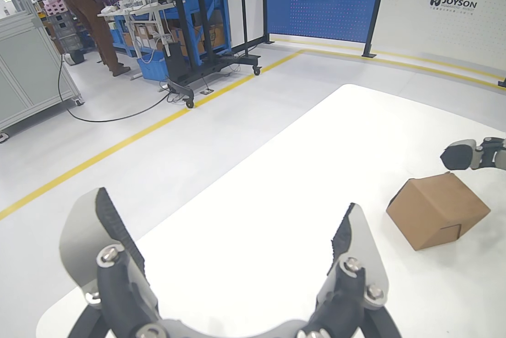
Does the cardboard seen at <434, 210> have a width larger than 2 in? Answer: yes
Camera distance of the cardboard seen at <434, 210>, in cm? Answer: 28.9 cm or so.
